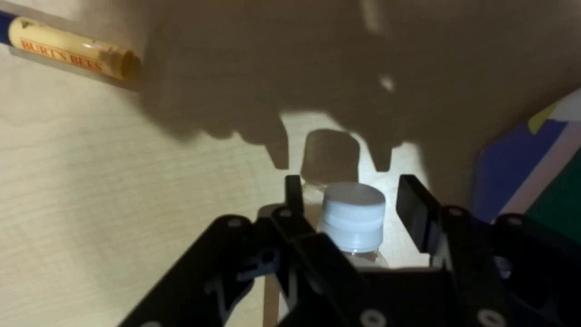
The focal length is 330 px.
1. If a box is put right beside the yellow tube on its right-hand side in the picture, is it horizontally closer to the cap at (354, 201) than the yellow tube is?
Yes
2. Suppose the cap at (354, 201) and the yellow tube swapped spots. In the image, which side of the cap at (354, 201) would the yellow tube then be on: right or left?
Right
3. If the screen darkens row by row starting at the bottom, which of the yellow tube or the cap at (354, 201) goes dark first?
The cap
